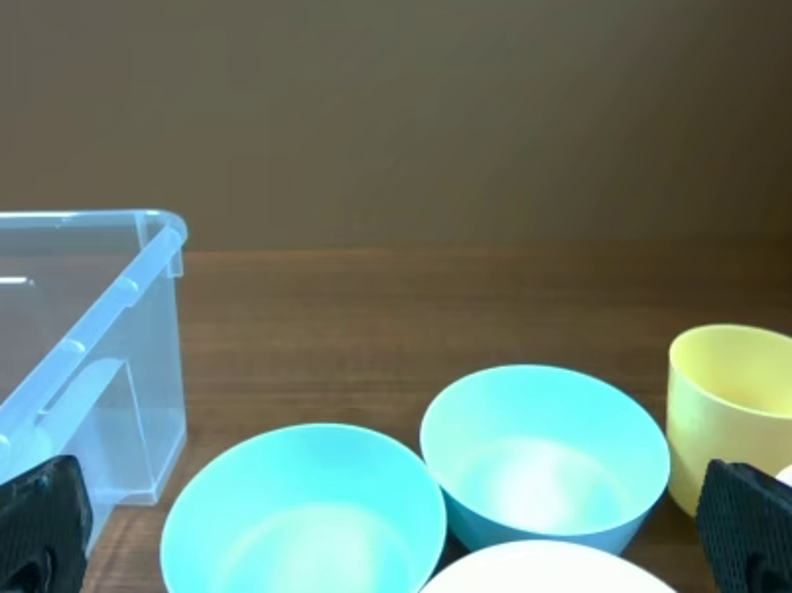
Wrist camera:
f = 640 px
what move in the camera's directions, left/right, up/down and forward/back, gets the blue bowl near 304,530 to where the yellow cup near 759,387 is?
Right 23.8 centimetres; up 6.7 centimetres; forward 2.0 centimetres

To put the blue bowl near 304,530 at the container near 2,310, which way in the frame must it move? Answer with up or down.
Up

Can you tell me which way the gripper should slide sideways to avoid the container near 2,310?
Right

